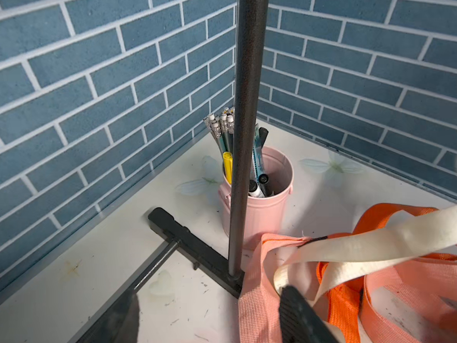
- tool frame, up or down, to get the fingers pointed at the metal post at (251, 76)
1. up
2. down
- 1
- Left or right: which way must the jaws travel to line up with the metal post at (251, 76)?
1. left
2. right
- 2
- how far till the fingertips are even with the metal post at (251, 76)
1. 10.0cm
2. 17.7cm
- 1
